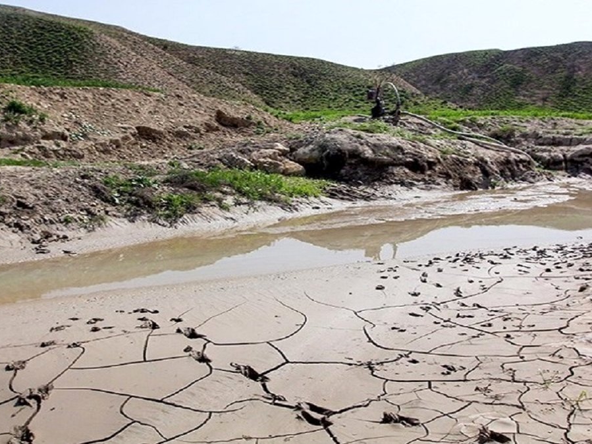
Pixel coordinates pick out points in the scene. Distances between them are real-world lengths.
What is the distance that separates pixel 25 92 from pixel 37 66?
15.4m

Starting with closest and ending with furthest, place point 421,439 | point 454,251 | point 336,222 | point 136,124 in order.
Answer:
point 421,439, point 454,251, point 336,222, point 136,124

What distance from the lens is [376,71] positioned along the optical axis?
51.2 metres

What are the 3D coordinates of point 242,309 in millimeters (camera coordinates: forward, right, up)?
(6171, -524, -855)

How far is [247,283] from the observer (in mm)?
7318

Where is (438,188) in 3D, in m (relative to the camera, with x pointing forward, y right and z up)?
(16.46, 3.73, 0.89)

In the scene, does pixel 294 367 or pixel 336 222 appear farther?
pixel 336 222

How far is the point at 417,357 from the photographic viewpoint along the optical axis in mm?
4868

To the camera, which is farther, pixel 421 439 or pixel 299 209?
pixel 299 209

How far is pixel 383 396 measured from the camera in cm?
423

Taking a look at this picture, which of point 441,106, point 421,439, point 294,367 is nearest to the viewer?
point 421,439

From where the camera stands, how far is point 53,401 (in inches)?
165

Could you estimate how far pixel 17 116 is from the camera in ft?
46.8

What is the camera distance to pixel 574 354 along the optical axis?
478 cm

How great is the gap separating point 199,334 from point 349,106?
3025 cm

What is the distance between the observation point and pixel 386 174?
1603cm

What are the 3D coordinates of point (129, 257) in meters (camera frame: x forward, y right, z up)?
(9.09, -2.37, -0.50)

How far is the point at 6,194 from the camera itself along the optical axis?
32.4 ft

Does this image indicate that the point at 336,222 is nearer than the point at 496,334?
No

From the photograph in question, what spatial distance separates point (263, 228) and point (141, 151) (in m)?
6.02

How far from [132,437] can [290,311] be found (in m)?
2.52

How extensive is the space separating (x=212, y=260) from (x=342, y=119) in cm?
1355

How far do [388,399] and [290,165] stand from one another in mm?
11286
